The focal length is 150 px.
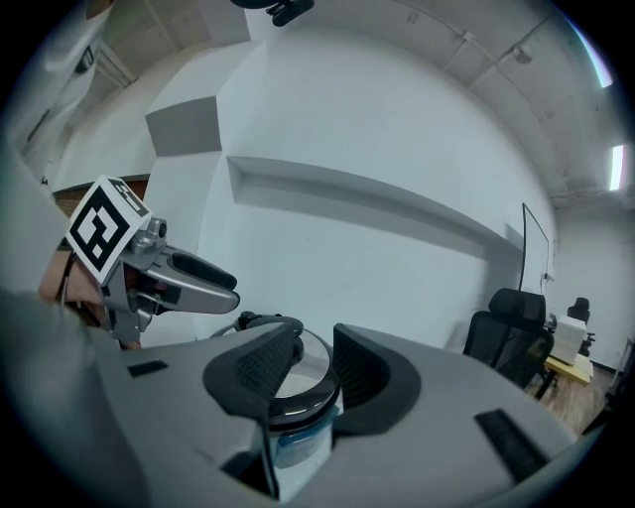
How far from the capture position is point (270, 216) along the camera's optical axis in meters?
0.64

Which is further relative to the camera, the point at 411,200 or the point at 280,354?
the point at 411,200

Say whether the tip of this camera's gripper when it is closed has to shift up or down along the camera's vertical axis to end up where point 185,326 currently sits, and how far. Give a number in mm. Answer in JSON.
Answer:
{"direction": "down", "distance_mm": 247}

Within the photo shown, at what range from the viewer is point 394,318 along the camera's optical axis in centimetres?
68.9

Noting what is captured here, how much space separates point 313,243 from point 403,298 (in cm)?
54.1

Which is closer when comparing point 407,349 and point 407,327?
point 407,349

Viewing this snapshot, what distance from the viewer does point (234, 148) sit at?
0.47 m

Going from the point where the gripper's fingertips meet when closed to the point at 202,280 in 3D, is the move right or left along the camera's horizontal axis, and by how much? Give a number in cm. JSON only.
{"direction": "left", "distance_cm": 10.9}

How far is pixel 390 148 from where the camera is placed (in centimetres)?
51.5

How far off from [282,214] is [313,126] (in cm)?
38.8

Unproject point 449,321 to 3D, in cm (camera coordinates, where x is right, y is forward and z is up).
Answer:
(86.4, 72.7, -46.6)

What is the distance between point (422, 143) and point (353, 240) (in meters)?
0.58

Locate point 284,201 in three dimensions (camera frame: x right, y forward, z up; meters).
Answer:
(-0.145, 0.641, 0.216)

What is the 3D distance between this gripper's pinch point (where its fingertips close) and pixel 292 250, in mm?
551

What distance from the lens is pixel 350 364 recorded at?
7.9cm

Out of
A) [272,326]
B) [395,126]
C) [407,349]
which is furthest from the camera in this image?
[395,126]

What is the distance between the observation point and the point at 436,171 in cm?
53.4

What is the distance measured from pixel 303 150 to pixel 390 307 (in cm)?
80.2

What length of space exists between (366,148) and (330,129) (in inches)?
6.27

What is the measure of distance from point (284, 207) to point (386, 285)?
0.60 metres

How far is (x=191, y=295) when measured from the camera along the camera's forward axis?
0.360 ft

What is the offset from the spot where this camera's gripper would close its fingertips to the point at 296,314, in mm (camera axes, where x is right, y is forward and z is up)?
(-87, 539, -236)

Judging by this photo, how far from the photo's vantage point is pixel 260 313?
62.9 cm

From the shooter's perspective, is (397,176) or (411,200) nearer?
(397,176)

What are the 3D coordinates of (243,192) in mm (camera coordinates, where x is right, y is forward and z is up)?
(-338, 627, 265)

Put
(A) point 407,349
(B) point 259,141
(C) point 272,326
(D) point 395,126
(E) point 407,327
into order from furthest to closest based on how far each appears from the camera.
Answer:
(E) point 407,327
(D) point 395,126
(B) point 259,141
(C) point 272,326
(A) point 407,349

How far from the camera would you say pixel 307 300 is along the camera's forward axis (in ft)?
2.13
